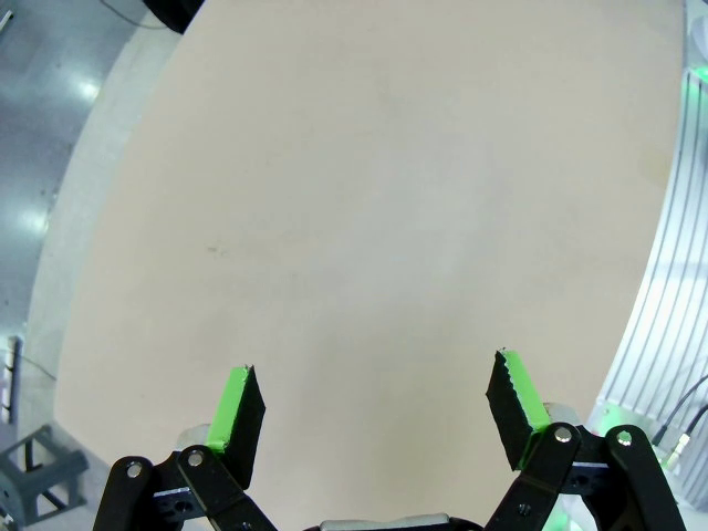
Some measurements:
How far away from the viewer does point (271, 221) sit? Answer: 0.397 m.
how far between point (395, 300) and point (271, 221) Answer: 0.146 m.
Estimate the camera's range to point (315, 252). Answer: 0.391 m.
